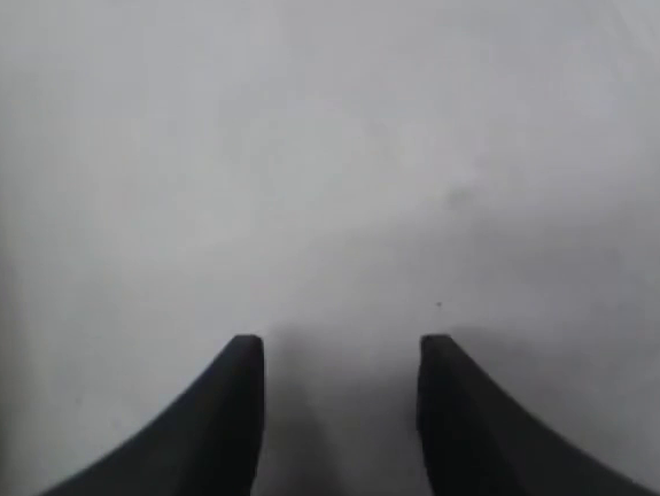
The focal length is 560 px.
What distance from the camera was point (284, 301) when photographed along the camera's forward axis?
14.1 cm

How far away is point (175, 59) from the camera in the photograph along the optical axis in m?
0.168

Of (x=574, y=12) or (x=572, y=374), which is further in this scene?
(x=574, y=12)

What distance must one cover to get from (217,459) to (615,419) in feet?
0.296

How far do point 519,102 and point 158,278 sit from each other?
0.107m

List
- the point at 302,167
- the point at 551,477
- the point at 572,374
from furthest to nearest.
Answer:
the point at 302,167 > the point at 572,374 > the point at 551,477

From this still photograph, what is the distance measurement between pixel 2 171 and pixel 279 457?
4.34 inches

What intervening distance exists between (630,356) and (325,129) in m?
0.095

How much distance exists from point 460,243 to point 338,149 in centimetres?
4.2

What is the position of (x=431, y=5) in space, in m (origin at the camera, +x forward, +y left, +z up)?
(0.166, -0.030, 0.073)

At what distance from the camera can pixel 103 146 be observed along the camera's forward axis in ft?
0.525

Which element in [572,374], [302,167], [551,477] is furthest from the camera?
[302,167]

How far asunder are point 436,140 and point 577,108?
3.9cm

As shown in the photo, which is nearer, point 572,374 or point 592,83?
point 572,374

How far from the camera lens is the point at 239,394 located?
9.6 centimetres

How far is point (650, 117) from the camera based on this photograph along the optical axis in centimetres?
14.8

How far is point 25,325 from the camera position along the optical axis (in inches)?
5.71

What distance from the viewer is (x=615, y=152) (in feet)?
0.478

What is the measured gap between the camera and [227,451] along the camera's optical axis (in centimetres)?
8.9

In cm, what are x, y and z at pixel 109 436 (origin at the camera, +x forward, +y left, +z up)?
(13.4, 5.1, -4.4)

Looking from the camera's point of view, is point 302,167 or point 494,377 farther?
point 302,167

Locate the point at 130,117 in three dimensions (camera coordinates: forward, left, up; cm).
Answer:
(16.2, 5.8, 3.8)

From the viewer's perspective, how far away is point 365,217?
14.6 centimetres
